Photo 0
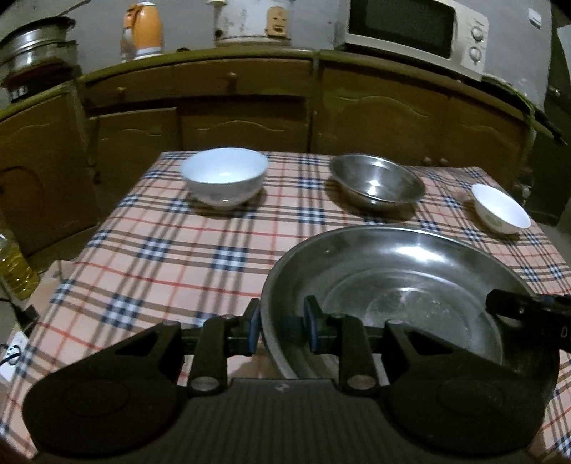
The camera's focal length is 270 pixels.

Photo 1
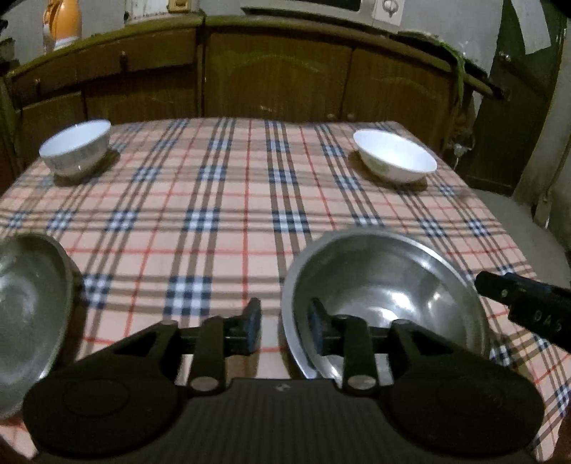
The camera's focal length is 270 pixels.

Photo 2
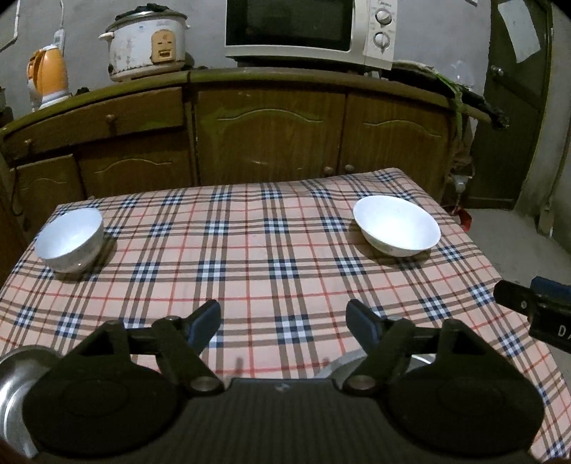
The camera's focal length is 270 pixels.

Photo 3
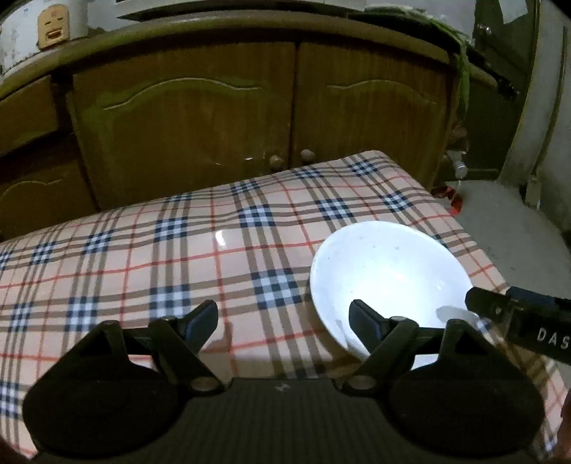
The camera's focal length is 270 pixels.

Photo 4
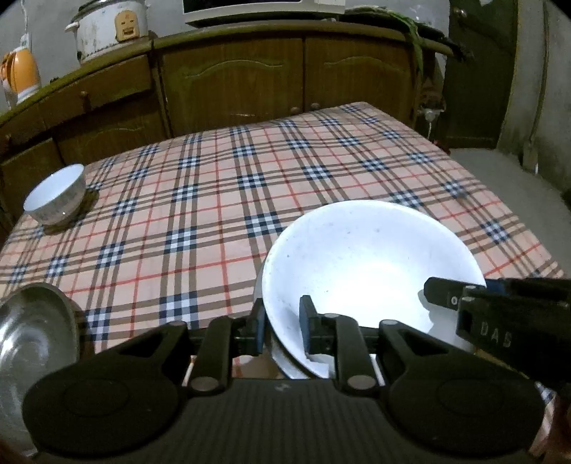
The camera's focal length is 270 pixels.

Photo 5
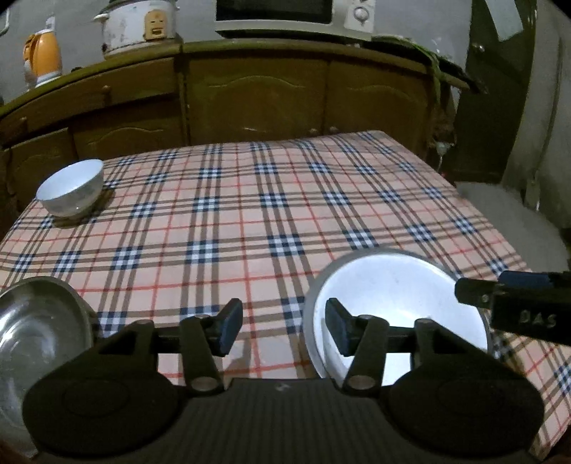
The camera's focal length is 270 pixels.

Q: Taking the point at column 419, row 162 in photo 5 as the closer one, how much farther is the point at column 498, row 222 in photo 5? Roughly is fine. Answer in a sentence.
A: The additional distance from the camera to the point at column 498, row 222 in photo 5, beyond the point at column 419, row 162 in photo 5, is 0.68 m.
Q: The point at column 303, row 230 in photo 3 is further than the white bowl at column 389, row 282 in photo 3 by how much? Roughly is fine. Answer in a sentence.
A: Relative to the white bowl at column 389, row 282 in photo 3, the point at column 303, row 230 in photo 3 is further back by 0.06 m.
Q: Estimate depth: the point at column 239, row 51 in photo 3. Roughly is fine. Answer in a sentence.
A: The point at column 239, row 51 in photo 3 appears at a camera distance of 0.31 m.
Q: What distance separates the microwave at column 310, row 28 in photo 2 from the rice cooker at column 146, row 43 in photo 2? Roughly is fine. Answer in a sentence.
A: As the crow flies, the microwave at column 310, row 28 in photo 2 to the rice cooker at column 146, row 43 in photo 2 is 0.47 m.
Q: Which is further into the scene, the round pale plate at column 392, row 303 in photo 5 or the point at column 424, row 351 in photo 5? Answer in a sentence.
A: Comparing the round pale plate at column 392, row 303 in photo 5 with the point at column 424, row 351 in photo 5, the object at greater depth is the round pale plate at column 392, row 303 in photo 5.
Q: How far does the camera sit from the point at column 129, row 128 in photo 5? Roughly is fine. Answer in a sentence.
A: As far as I can tell, the point at column 129, row 128 in photo 5 is 0.61 m from the camera.
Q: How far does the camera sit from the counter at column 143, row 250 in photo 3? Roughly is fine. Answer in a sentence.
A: The depth of the counter at column 143, row 250 in photo 3 is 0.26 m.
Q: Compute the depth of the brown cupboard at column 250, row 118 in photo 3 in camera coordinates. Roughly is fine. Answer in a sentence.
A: Measured from the camera, the brown cupboard at column 250, row 118 in photo 3 is 0.39 m away.
